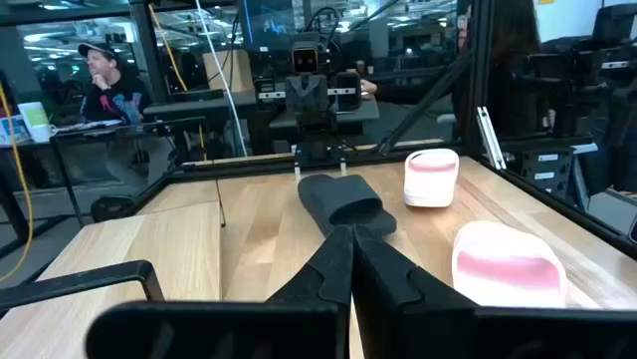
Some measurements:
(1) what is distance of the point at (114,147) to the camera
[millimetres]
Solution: 2214 millimetres.
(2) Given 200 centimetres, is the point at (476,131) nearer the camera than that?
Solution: Yes.
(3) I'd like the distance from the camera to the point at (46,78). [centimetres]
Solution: 271.1 centimetres.
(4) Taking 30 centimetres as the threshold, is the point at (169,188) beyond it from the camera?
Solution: Yes.
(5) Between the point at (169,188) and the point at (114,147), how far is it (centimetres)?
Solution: 186.9 centimetres.
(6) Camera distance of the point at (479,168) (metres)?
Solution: 0.682 metres.
